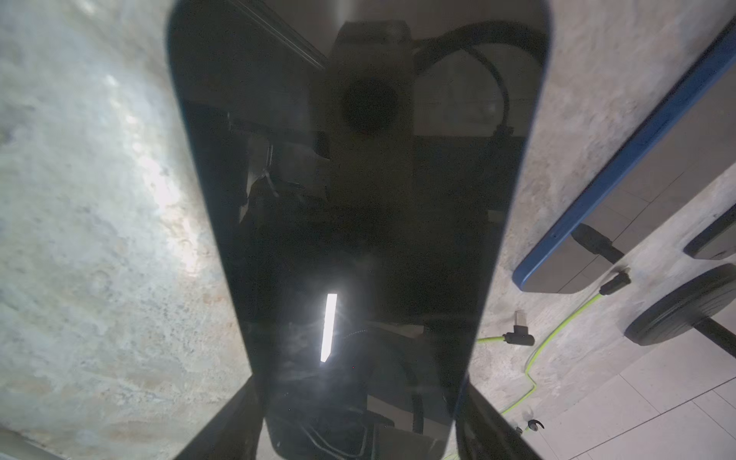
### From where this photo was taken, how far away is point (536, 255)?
around 13.2cm

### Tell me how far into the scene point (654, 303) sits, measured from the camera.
around 26.4cm

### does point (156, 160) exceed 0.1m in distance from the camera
no

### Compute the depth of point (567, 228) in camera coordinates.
around 12.1cm

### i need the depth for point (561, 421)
around 61.5cm

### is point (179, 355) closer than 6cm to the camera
no

